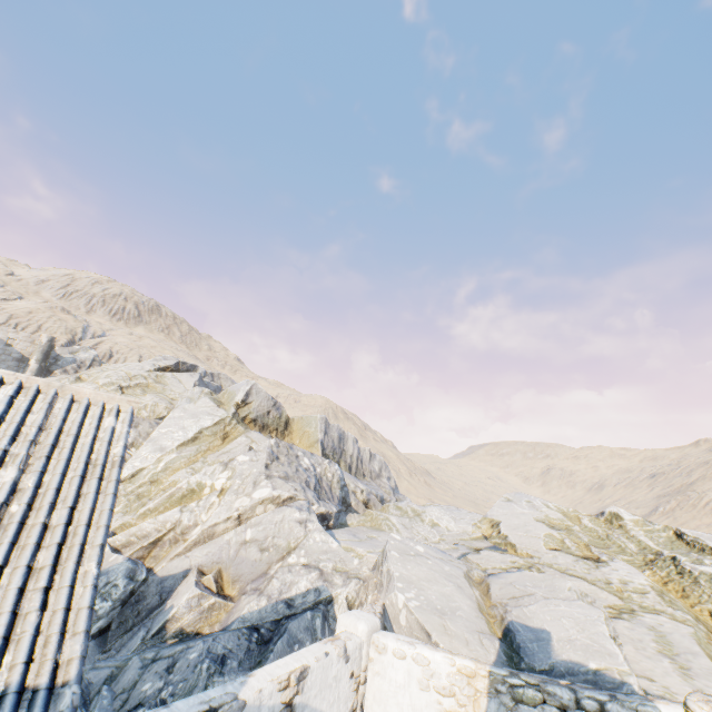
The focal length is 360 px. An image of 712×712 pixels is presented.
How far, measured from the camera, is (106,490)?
4.22 meters

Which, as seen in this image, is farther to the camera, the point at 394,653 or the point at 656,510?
the point at 656,510

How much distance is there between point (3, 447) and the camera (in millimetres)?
3879

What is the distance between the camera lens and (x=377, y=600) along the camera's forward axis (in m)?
9.59

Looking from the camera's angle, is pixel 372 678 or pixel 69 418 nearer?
pixel 69 418

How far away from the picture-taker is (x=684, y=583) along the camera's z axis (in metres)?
10.8

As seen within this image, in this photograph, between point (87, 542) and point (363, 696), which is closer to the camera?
point (87, 542)

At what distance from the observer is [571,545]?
13492 mm

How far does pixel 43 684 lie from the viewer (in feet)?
9.20

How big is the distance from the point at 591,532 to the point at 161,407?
29.5 m

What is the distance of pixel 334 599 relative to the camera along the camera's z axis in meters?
10.3

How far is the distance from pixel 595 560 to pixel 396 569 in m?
7.54

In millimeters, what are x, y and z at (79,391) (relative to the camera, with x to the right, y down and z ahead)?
(-3819, 484, 4918)

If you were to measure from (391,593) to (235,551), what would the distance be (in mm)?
6524

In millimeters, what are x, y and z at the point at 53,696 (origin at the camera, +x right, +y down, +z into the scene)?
(-2391, 2699, 2818)

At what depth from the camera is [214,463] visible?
885 inches

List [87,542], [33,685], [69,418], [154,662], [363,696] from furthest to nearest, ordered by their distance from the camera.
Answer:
[154,662], [363,696], [69,418], [87,542], [33,685]

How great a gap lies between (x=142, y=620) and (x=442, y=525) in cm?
1272

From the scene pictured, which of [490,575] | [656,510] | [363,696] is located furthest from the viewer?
[656,510]

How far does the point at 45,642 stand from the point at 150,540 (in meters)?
14.1

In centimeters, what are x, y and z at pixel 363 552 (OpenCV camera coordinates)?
(29, 792, 1436)

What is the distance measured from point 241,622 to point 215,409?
717 inches

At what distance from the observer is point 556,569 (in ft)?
40.2
